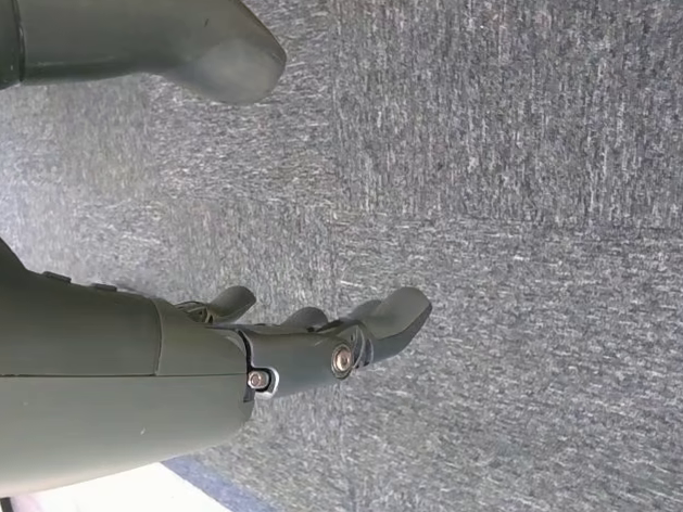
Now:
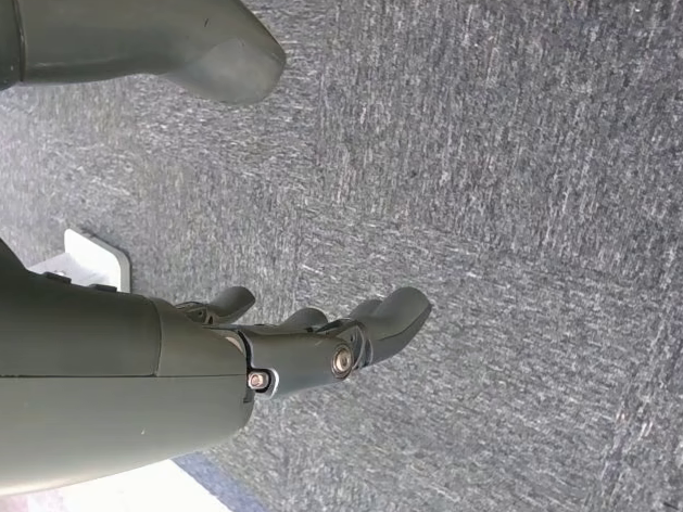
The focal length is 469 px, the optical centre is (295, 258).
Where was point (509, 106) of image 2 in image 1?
[527, 79]
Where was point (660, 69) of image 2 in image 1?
[680, 8]
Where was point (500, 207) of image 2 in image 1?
[535, 182]
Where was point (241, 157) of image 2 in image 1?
[264, 185]
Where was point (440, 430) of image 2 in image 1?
[513, 432]
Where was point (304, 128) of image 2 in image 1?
[322, 143]
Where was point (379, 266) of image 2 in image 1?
[419, 267]
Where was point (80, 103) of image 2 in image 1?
[105, 164]
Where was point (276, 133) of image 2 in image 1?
[295, 154]
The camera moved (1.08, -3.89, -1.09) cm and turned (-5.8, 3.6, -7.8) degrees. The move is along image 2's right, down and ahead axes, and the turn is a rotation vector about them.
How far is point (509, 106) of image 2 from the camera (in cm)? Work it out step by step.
Match in image 1: (527, 79)
Lens distortion: small
Corrected for the turn = (527, 79) rotated by (5.8, -3.6, 7.8) degrees = (525, 61)
Disparity in y = 61 − 106 = -45 px
Pixels from centre = 61 − 258 = -197 px
Depth = (focal length × move down − pixels from centre × move ahead) / disparity = (469 × (-3.89) − (-197) × (-1.09)) / (-45) = (-1824.41 − 214.73) / (-45) = -2039.14 / (-45) = 45.3 cm
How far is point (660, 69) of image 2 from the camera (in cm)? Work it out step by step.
Match in image 1: (680, 8)
Lens distortion: small
Corrected for the turn = (680, 8) rotated by (5.8, -3.6, 7.8) degrees = (685, 13)
Disparity in y = 13 − 69 = -56 px
Pixels from centre = 13 − 258 = -245 px
Depth = (focal length × move down − pixels from centre × move ahead) / disparity = (469 × (-3.89) − (-245) × (-1.09)) / (-56) = (-1824.41 − 267.05) / (-56) = -2091.46 / (-56) = 37.3 cm
